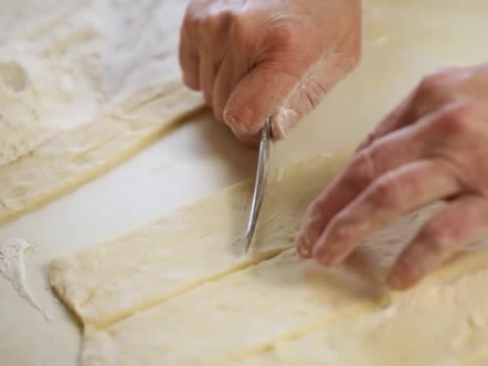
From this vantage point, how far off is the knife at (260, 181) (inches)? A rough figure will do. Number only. 22
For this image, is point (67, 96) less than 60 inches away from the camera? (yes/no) Yes
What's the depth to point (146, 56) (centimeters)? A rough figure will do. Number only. 70
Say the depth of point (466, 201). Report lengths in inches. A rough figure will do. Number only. 18
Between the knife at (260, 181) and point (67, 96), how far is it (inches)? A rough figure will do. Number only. 7
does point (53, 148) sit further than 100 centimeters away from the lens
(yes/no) No
